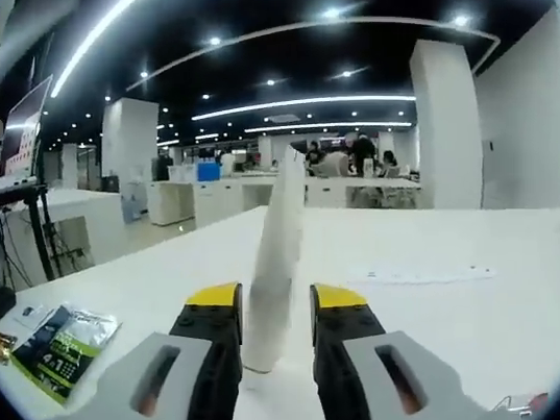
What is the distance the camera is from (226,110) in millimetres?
4298

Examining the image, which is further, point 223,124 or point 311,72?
point 223,124

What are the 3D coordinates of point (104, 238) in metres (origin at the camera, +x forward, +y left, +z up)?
(1.388, 1.435, -0.273)

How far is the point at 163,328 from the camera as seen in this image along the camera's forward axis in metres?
0.208

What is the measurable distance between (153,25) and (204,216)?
2.641m

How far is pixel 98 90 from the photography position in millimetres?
2808

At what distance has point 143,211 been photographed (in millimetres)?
3726

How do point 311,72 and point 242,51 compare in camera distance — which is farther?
point 311,72

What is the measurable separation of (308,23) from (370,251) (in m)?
2.405

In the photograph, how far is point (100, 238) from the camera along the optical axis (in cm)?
135.3

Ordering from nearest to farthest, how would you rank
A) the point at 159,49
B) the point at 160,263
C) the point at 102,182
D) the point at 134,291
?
1. the point at 134,291
2. the point at 160,263
3. the point at 159,49
4. the point at 102,182

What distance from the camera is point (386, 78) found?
313.7 centimetres

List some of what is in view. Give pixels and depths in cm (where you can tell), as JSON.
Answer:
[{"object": "white table", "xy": [459, 320]}, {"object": "paper sheet", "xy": [423, 276], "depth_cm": 29.9}, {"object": "white skincare tube", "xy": [282, 218]}]

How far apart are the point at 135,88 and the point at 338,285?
16.091 feet

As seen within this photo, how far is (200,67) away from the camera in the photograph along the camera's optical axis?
3.000 metres

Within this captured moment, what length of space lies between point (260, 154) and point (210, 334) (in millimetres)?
4306

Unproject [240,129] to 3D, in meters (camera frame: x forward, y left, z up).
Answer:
(4.308, 0.823, 1.657)

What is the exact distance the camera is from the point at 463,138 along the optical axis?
5.594 ft
